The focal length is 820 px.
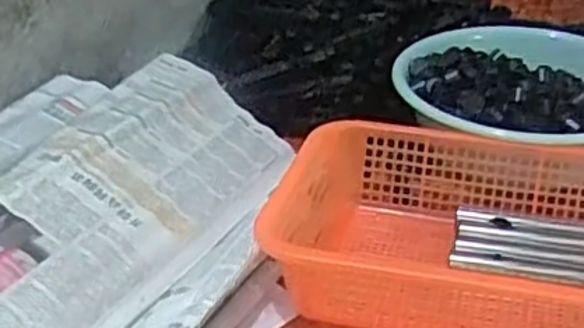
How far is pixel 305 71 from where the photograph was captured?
1019 mm

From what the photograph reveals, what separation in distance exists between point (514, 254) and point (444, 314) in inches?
4.96

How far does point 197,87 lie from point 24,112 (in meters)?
0.165

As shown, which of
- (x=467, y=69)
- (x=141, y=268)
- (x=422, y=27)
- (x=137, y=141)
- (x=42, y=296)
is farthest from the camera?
(x=422, y=27)

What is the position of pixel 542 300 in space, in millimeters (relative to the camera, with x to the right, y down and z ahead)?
(186, 102, 595)

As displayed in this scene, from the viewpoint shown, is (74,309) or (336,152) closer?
(74,309)

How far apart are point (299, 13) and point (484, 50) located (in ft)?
0.848

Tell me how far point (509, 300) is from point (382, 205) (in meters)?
0.247

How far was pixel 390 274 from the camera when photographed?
0.616m

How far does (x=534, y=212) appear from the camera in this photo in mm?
791

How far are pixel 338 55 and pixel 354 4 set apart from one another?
0.398ft

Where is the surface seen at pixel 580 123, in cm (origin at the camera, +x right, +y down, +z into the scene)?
(28.6, -4.0, 79.2)

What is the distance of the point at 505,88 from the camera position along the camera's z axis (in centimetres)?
86.3

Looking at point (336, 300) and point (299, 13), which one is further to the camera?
point (299, 13)

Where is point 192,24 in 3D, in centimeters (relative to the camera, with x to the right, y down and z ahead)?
(-12.4, -17.5, 104.4)

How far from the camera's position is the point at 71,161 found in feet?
2.311

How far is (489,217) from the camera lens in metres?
0.791

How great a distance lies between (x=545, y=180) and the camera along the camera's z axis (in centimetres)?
79.1

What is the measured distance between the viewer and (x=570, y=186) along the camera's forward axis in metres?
0.782

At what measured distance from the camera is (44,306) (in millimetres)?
609

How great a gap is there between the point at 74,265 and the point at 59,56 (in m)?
0.330

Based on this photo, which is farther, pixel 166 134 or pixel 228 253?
pixel 166 134

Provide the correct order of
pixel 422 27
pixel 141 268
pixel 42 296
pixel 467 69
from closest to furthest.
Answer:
pixel 42 296, pixel 141 268, pixel 467 69, pixel 422 27
